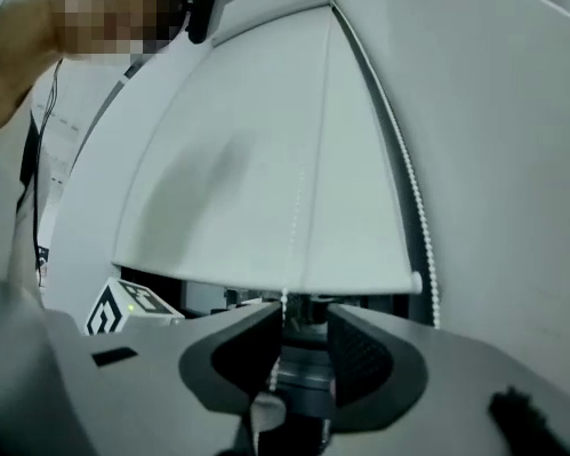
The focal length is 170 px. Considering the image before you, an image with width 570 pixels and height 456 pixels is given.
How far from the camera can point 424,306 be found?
0.160m

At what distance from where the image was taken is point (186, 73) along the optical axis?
0.624 metres

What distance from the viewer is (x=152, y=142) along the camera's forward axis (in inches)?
20.15

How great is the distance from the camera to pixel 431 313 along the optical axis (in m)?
0.154

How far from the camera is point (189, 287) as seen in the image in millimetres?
617

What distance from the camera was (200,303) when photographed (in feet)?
1.909

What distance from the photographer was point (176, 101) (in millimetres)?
560

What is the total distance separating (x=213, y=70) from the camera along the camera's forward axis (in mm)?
532
